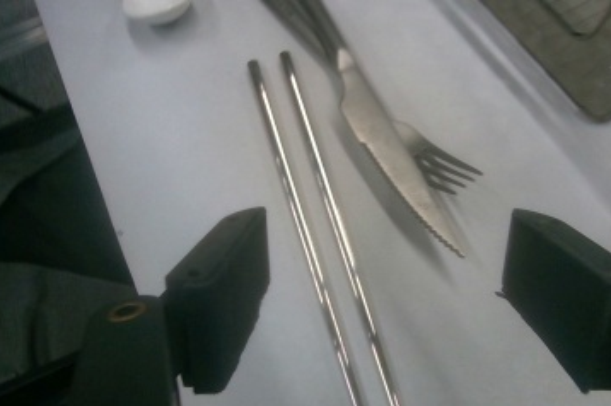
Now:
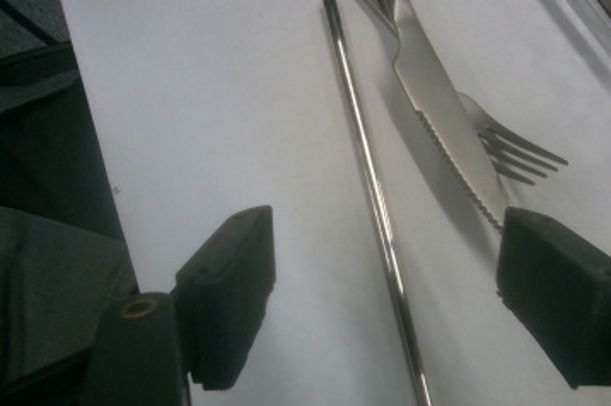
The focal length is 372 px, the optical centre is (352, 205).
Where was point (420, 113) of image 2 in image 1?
[364, 144]
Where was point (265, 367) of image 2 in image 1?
[255, 370]
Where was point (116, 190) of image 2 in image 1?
[120, 232]
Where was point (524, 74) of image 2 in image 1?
[454, 100]
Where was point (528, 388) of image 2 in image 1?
[474, 364]
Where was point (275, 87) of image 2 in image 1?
[246, 135]
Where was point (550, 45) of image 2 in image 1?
[474, 73]
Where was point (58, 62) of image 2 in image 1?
[60, 125]
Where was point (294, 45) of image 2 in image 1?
[259, 97]
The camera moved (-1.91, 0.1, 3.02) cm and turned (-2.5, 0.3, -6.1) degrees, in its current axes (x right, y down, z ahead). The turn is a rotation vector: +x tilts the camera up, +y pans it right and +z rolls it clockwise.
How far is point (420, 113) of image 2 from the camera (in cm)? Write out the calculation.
Match in image 1: (364, 144)
Lens distortion: small
Corrected for the turn = (364, 144) rotated by (2.5, -0.3, 6.1) degrees = (369, 129)
Shift in x = 369 − 420 = -51 px
Pixels from centre = 369 − 352 = 17 px
Depth = (focal length × move right − pixels from centre × move ahead) / shift = (372 × (-1.91) − 17 × 3.02) / (-51) = (-710.52 − 51.34) / (-51) = -761.86 / (-51) = 14.9 cm
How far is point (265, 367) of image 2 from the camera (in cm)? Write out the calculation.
Match in image 1: (255, 370)
Lens distortion: small
Corrected for the turn = (255, 370) rotated by (2.5, -0.3, 6.1) degrees = (239, 340)
Shift in y = 340 − 367 = -27 px
Pixels from centre = 340 − 205 = 135 px
Depth = (focal length × move down − pixels from centre × move ahead) / shift = (372 × 0.1 − 135 × 3.02) / (-27) = (37.2 − 407.7) / (-27) = -370.5 / (-27) = 13.7 cm
